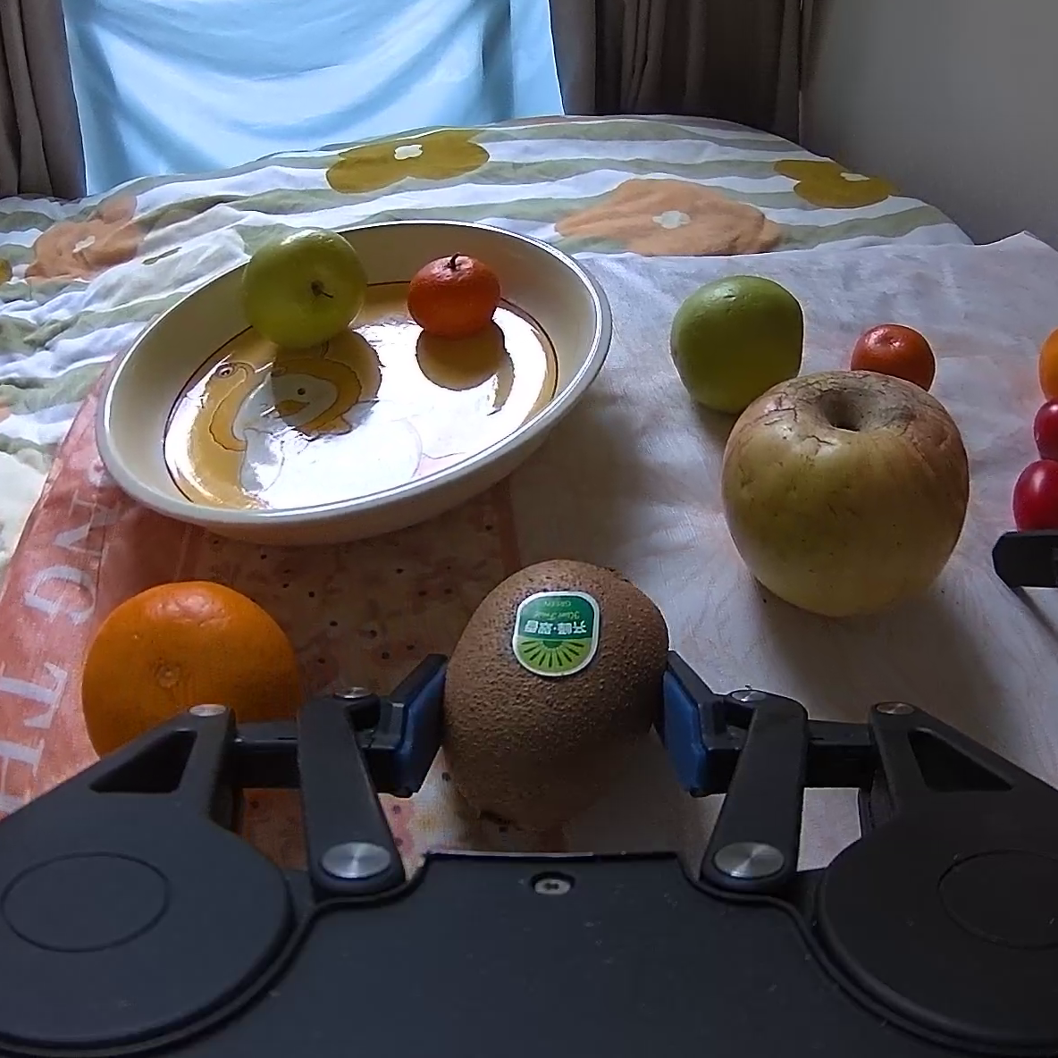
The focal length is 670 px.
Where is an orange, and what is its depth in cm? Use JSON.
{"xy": [181, 644], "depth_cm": 13.2}
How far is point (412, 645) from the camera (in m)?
0.183
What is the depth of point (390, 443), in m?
0.231
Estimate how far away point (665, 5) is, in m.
1.114
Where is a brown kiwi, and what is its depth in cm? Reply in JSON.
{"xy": [533, 745], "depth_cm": 12.1}
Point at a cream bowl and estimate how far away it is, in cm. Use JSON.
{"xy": [544, 285], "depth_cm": 27.2}
